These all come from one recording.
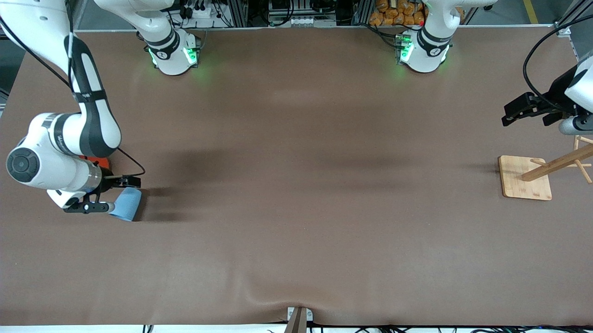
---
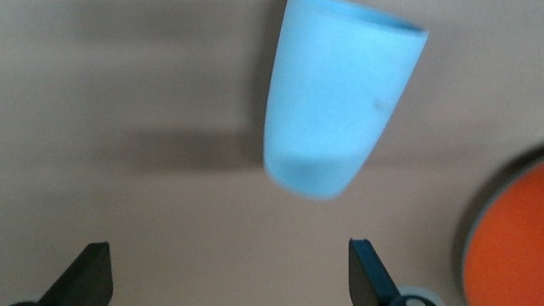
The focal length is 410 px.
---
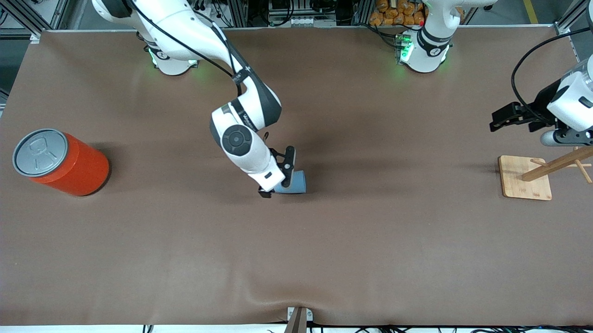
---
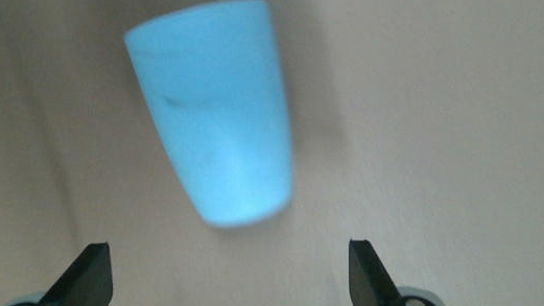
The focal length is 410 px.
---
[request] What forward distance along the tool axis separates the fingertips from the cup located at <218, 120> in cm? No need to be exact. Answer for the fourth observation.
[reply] About 2cm.
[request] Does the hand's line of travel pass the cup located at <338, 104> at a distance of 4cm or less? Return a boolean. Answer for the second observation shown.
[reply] false
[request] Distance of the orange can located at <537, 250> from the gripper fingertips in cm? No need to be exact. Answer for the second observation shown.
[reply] 18cm away.
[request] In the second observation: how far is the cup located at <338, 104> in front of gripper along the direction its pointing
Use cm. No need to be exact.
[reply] The cup located at <338, 104>: 5cm.
